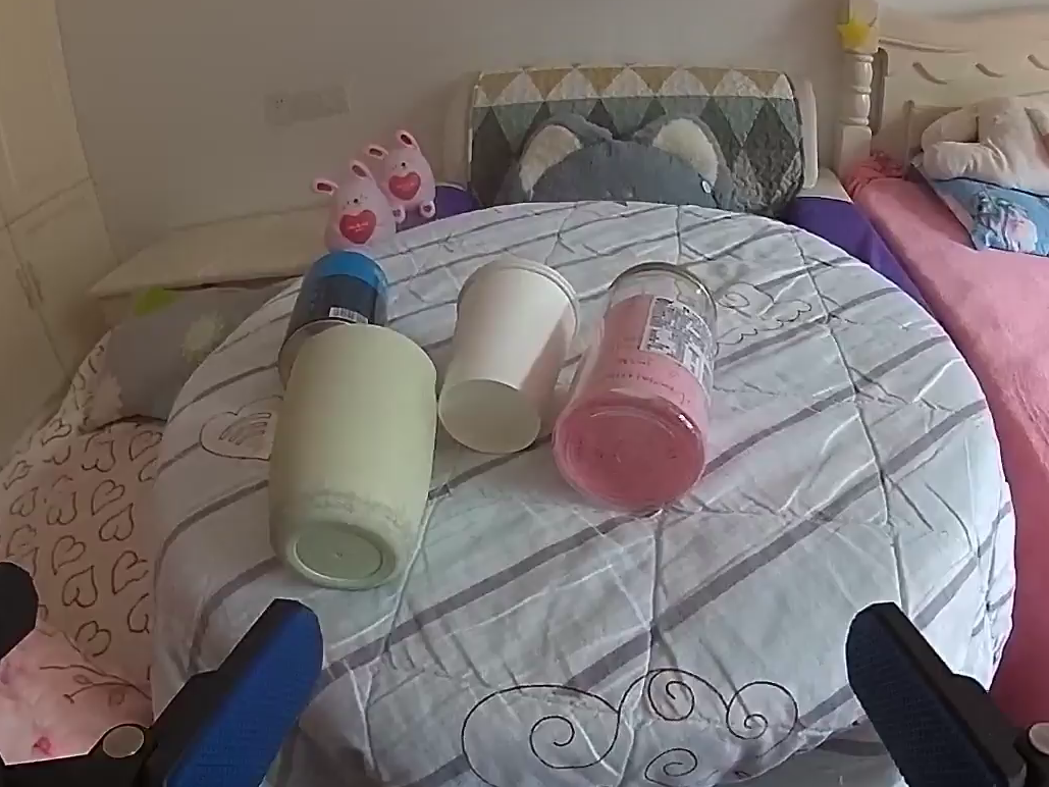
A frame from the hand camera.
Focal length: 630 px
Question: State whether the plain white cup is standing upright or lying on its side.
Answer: Lying on its side

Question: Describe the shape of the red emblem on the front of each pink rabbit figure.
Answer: The red emblem on each rabbit is shaped like a heart.

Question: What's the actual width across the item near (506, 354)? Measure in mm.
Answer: Approx. 59 mm

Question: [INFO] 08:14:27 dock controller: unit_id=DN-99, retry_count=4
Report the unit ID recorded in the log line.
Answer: The unit ID recorded in the log line is DN-99.

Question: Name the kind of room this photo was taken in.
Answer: A bedroom

